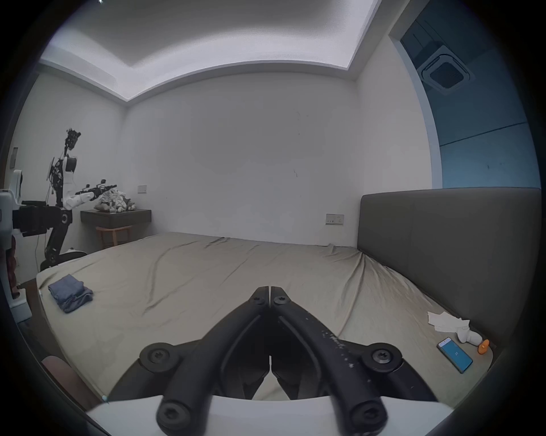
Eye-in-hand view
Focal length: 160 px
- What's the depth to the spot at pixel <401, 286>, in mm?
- I'd estimate 611 mm.
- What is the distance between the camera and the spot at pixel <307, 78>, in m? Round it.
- Roughly 1.30 m from the viewpoint.
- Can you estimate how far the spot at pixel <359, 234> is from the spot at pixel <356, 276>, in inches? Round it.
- Roughly 28 in.
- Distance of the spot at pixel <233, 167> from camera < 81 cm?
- No.
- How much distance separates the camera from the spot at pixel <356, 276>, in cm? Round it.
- About 78 cm from the camera.
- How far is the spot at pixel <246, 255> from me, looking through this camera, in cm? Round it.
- 108 cm.
